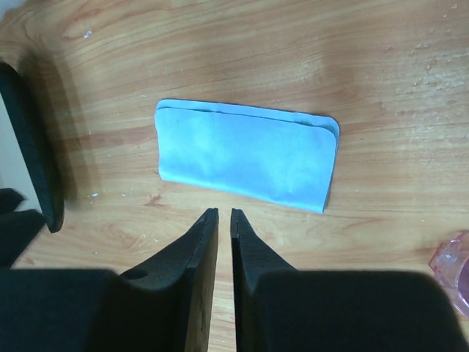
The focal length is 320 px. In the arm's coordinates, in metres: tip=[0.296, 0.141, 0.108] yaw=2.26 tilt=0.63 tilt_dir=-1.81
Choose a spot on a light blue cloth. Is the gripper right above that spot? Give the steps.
Light blue cloth: pixel (247, 150)
Spot straight below the gripper: (278, 159)
Error right in the image ≈ -0.023 m
Error up in the image ≈ 0.003 m
Image right, in the arm's axes = (cos(yaw), sin(yaw)) = (cos(2.26), sin(2.26)) = (-0.636, 0.772)
Image up, in the arm's axes = (-sin(yaw), cos(yaw)) = (-0.772, -0.636)
Move = error right × image right + error up × image up = -0.023 × (-0.636, 0.772) + 0.003 × (-0.772, -0.636) = (0.012, -0.020) m
Goal = tip + move = (0.296, 0.141) + (0.012, -0.020) = (0.308, 0.121) m
Distance to move = √(0.012² + (-0.020)²) = 0.023 m
Lined up (within 0.02 m)? 0.023 ≥ 0.02, so no
